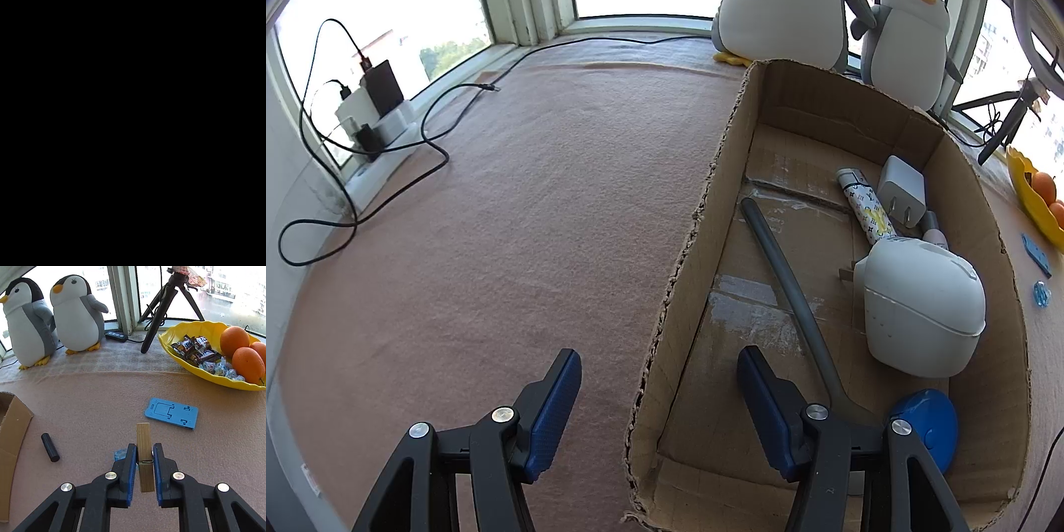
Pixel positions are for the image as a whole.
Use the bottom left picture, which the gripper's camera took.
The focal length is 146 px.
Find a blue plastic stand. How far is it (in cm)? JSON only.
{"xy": [171, 412], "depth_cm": 21.7}
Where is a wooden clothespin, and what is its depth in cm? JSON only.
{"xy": [144, 448], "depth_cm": 11.5}
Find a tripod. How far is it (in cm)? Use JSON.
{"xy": [167, 301], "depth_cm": 22.4}
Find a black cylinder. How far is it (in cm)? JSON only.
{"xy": [50, 447], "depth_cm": 18.9}
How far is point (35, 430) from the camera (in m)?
0.222
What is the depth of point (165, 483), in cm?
7.1
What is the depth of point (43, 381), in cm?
29.4
